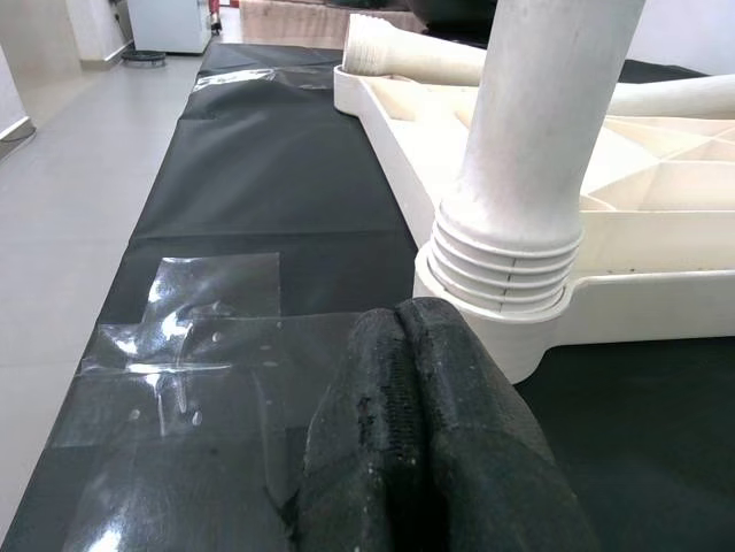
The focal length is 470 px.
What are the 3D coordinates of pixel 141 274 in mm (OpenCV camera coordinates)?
(-113, 2, 220)

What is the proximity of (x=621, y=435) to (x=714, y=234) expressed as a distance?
0.129 metres

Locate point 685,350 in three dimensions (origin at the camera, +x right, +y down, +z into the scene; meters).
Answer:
(0.142, 0.037, 0.209)

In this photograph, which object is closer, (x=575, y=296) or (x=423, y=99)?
(x=575, y=296)

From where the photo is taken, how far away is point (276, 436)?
0.508 ft

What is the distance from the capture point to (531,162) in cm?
14.5

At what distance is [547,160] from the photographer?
14.4cm

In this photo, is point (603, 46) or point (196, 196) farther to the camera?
point (196, 196)

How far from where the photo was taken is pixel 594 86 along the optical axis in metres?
0.132

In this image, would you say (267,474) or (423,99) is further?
(423,99)

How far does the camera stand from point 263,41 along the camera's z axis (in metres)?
1.159

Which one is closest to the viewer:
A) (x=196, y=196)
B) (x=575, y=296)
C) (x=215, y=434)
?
(x=215, y=434)

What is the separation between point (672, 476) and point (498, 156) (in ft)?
0.416

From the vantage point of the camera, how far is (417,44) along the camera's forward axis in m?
0.418

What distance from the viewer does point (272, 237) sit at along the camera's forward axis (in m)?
0.259

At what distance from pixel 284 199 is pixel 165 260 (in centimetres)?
9.0

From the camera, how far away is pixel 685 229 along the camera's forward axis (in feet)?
0.755

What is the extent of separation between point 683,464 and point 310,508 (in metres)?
0.162

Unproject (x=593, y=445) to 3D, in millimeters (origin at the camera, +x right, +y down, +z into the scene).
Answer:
(80, 64, 166)

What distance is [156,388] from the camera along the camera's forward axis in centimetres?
16.7

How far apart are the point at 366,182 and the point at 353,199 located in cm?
2.9

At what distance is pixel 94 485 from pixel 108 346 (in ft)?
0.197

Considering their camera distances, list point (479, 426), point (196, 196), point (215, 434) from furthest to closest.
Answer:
point (196, 196) > point (215, 434) > point (479, 426)
